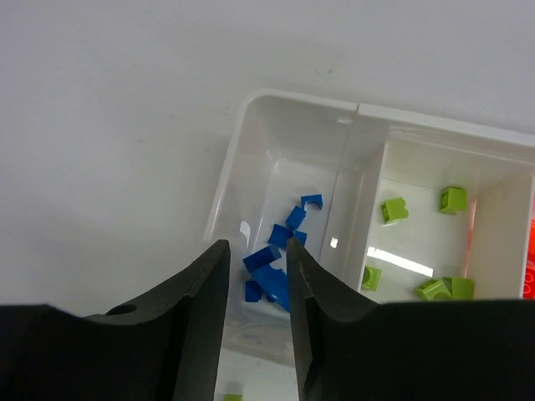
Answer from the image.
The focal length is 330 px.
Prompt: Using the blue brick at (296, 217) as the anchor, say whether the green brick at (454, 200) is right or left of it in the image.
Response: right

Prompt: Is a 140 mm forward movement of the gripper going to undershoot the green brick at (454, 200) with the fingertips?
Response: no

